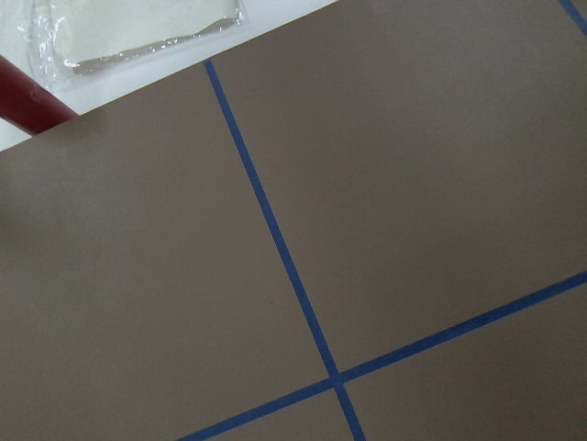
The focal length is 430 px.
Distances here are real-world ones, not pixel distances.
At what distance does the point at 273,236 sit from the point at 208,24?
0.383m

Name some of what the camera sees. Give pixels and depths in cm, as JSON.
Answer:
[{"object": "plastic bag", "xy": [138, 27], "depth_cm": 66.2}]

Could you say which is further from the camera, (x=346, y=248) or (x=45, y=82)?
(x=45, y=82)

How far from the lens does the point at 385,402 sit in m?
0.404

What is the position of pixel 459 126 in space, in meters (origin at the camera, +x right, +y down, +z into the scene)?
(0.178, -0.104, 0.459)

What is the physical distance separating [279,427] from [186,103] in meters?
0.373

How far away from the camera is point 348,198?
1.498 ft

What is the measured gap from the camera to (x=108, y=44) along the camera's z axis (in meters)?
0.660

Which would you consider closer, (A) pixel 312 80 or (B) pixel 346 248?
(B) pixel 346 248

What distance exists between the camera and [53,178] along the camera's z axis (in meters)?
0.511

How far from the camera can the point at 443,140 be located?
1.501ft

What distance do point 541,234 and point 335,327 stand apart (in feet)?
0.734

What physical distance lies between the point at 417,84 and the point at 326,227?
0.632ft

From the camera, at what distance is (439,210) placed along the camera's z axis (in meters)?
0.440

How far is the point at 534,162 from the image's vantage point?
439mm

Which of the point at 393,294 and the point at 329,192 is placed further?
the point at 329,192

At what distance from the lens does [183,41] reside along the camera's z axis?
64.7 centimetres

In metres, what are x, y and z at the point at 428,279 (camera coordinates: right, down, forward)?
(0.134, 0.057, 0.426)
